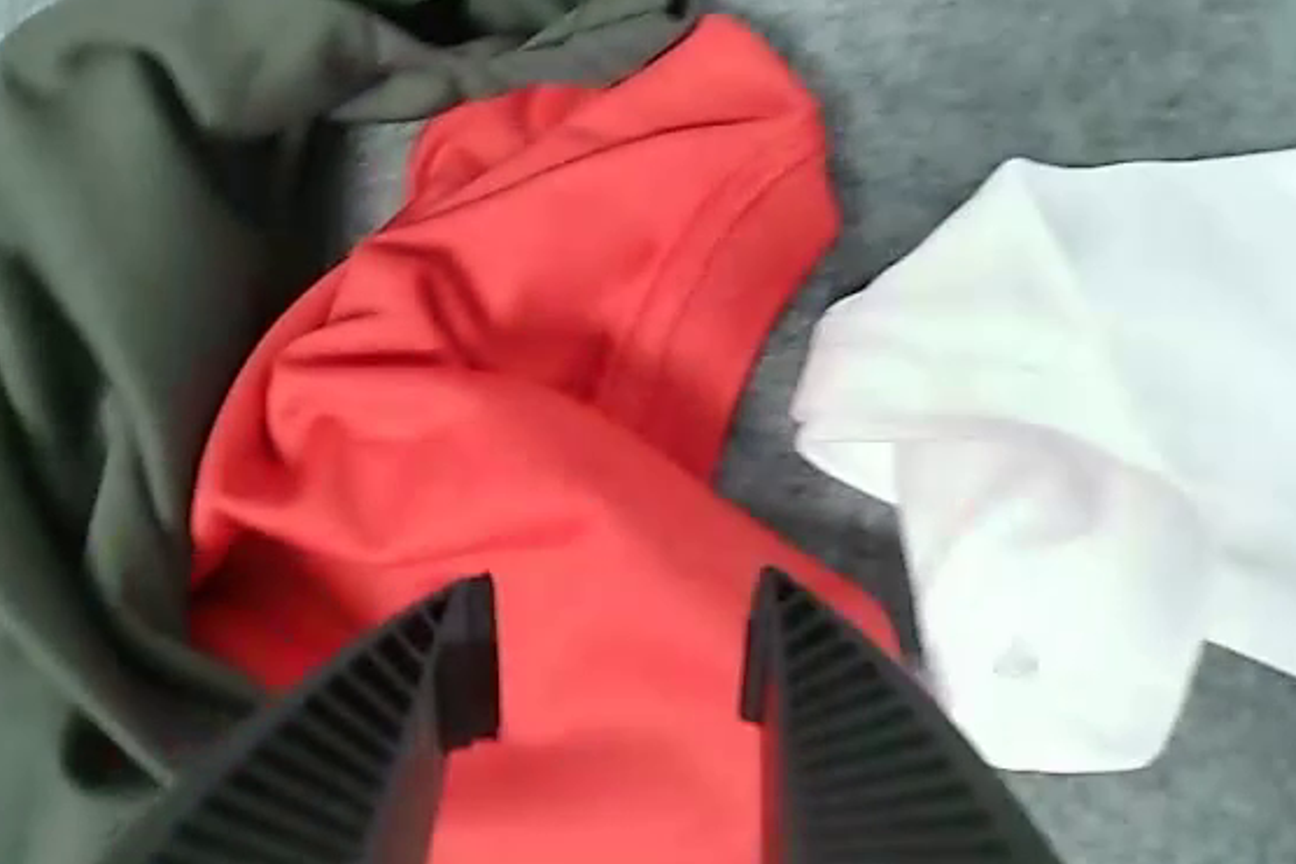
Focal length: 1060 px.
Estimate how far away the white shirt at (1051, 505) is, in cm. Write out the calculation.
Real span ~ 11.3 cm
Edge pixels: (1051, 166), (1051, 772)
Span in the image = 772 - 166 = 606 px
Distance = focal length * real span / span in the image = 1060 * 11.3 / 606 = 19.8 cm
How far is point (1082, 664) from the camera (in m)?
0.197
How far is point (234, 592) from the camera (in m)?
0.228
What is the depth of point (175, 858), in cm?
8.5
